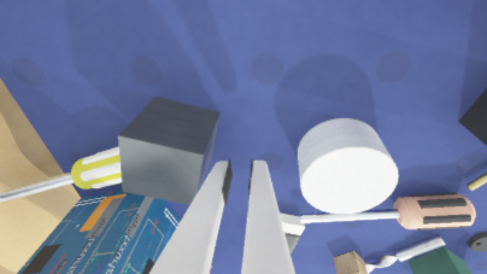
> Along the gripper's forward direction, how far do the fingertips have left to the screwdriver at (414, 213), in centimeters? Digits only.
0.8
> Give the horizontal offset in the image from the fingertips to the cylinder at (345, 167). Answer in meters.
0.048 right
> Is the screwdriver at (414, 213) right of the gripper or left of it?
right
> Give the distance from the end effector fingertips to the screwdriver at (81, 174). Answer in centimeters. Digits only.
8.7
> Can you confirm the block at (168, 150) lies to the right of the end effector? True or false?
False
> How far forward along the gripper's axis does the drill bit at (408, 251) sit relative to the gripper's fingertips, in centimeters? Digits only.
2.0
